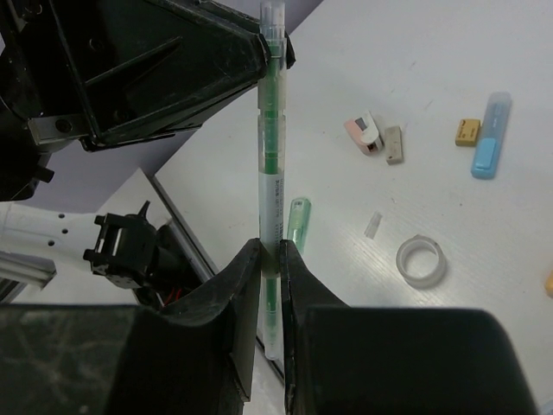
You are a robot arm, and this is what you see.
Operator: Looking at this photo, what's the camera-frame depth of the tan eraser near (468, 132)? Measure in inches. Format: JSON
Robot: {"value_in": 16.1}
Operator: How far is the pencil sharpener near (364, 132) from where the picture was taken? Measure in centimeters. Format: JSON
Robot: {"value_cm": 46.5}
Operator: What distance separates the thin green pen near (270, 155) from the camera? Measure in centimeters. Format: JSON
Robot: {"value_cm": 12.7}
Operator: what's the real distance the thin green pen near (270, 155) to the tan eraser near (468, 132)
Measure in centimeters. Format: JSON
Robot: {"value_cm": 37.1}
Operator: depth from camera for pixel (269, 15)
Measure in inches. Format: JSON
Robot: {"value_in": 4.3}
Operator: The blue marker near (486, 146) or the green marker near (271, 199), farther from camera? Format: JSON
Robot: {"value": "blue marker"}
